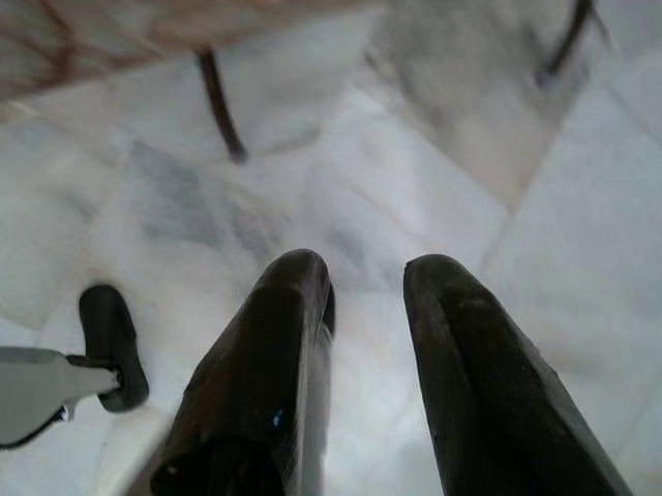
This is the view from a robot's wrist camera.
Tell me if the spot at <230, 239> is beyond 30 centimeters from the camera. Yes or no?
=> Yes
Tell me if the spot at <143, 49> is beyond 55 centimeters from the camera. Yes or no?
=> No
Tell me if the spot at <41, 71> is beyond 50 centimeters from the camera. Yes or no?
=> No
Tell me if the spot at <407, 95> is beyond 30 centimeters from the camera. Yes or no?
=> Yes
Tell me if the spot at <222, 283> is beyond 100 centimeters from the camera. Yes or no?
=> No
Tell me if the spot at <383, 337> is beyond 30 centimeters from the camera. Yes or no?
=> Yes
